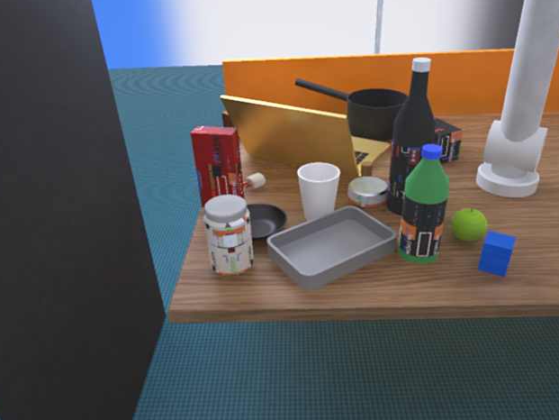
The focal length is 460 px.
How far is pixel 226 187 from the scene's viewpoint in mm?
957

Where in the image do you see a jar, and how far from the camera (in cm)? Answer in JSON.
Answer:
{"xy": [229, 234], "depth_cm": 74.7}

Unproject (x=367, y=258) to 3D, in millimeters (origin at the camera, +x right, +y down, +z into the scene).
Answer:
(153, 84, 799)

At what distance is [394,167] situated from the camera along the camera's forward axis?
899mm

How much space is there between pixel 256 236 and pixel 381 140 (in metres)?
0.548

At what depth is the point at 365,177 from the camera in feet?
3.316

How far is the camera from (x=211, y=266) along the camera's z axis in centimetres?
80.5

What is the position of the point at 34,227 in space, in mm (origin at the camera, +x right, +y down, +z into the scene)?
(-512, 37, 968)

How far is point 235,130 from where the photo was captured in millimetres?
911

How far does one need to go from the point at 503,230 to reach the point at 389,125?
46.8 centimetres

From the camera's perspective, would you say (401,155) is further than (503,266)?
Yes

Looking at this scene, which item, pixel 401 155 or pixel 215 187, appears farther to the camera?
pixel 215 187

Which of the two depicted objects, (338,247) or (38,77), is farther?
(38,77)

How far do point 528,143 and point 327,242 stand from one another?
458mm

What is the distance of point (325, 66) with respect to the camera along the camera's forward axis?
4.631ft

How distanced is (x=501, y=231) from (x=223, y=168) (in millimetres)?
554

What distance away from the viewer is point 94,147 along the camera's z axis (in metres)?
1.265

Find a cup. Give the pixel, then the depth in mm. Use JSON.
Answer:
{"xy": [318, 191], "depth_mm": 876}

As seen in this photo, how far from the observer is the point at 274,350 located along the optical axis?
1703mm

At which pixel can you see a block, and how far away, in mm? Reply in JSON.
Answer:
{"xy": [496, 253], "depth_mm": 750}

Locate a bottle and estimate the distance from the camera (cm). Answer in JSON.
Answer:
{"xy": [424, 208], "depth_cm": 74.4}
